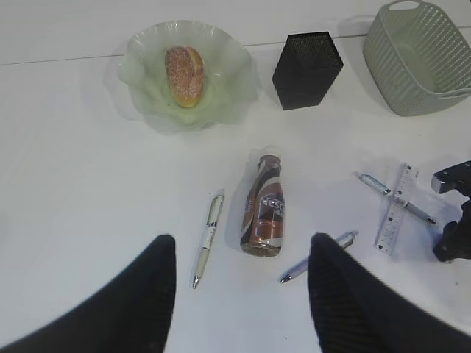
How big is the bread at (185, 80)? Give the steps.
Actual size ~ 9.7 cm
Opposite edges: (181, 47), (189, 107)
Size in the image = sqrt((189 - 181)**2 + (107 - 47)**2) = 61 px
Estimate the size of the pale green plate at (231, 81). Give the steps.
Actual size ~ 22.1 cm
Opposite edges: (125, 54), (257, 94)
Size in the image = sqrt((257 - 125)**2 + (94 - 54)**2) = 138 px
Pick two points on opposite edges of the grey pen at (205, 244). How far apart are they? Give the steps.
Actual size ~ 14.9 cm
Opposite edges: (193, 288), (221, 189)
Size in the image = sqrt((221 - 193)**2 + (288 - 189)**2) = 103 px
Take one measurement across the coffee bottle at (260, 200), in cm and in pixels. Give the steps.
Actual size ~ 5.2 cm
Opposite edges: (247, 199), (283, 203)
Size in the image = sqrt((283 - 247)**2 + (203 - 199)**2) = 36 px
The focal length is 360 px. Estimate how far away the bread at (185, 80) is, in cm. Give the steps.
Distance from the camera = focal length * actual size / size in the image = 360 * 9.7 / 61 = 57.2 cm
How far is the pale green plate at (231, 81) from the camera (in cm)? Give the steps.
Distance from the camera = focal length * actual size / size in the image = 360 * 22.1 / 138 = 57.7 cm
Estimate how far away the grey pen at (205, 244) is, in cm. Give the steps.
Distance from the camera = focal length * actual size / size in the image = 360 * 14.9 / 103 = 52.1 cm
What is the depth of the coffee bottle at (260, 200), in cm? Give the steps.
Distance from the camera = focal length * actual size / size in the image = 360 * 5.2 / 36 = 52.0 cm
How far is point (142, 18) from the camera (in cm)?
68.1
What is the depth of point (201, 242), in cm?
51.8
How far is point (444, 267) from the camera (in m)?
0.562
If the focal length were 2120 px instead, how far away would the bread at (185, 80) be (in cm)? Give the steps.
Distance from the camera = focal length * actual size / size in the image = 2120 * 9.7 / 61 = 337.1 cm
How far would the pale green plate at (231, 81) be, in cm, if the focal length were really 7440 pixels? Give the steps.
Distance from the camera = focal length * actual size / size in the image = 7440 * 22.1 / 138 = 1191.5 cm
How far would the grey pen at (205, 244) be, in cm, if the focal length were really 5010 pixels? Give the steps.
Distance from the camera = focal length * actual size / size in the image = 5010 * 14.9 / 103 = 724.7 cm
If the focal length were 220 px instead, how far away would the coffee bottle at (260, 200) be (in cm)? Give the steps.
Distance from the camera = focal length * actual size / size in the image = 220 * 5.2 / 36 = 31.8 cm
